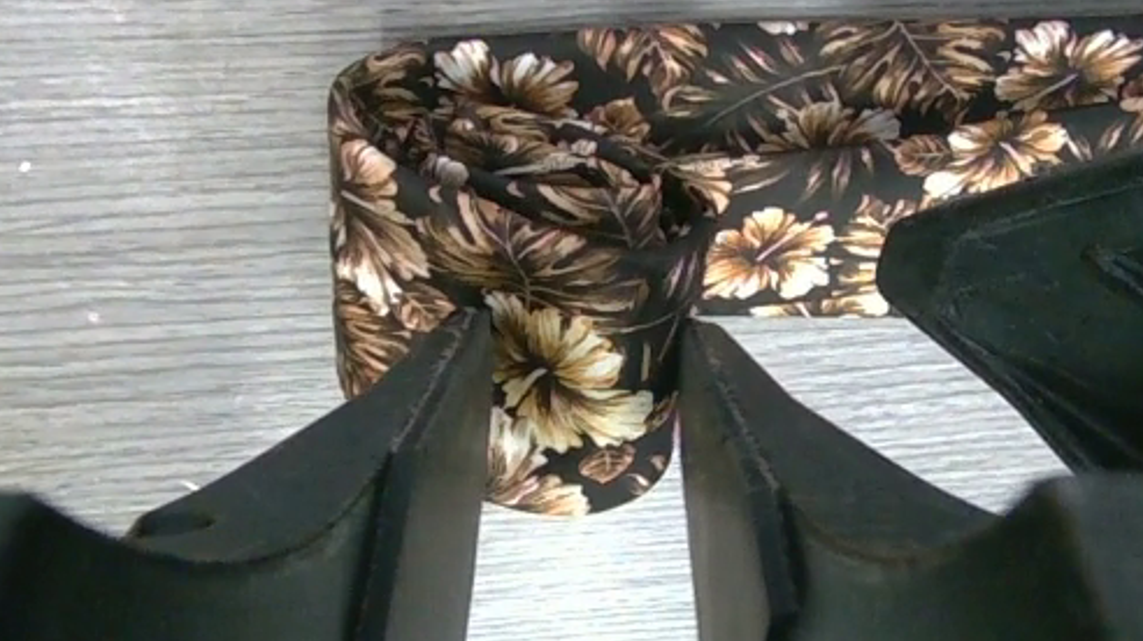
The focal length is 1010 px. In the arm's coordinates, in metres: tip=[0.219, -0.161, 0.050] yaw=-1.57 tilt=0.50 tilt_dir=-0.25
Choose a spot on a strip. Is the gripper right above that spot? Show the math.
Strip: pixel (607, 179)
Going straight down, the gripper lands at: (580, 340)
Error right in the picture ≈ 0.004 m
Error up in the picture ≈ 0.025 m
Picture right, in the arm's axes = (cos(yaw), sin(yaw)) = (cos(-1.57), sin(-1.57)) = (0.001, -1.000)
Picture up, in the arm's axes = (-sin(yaw), cos(yaw)) = (1.000, 0.001)
Move = error right × picture right + error up × picture up = 0.004 × (0.001, -1.000) + 0.025 × (1.000, 0.001) = (0.025, -0.004) m
Goal = tip + move = (0.219, -0.161) + (0.025, -0.004) = (0.244, -0.165) m
Distance to move = √(0.025² + (-0.004)²) = 0.025 m
Lined up (within 0.02 m)? 0.025 ≥ 0.02, so no
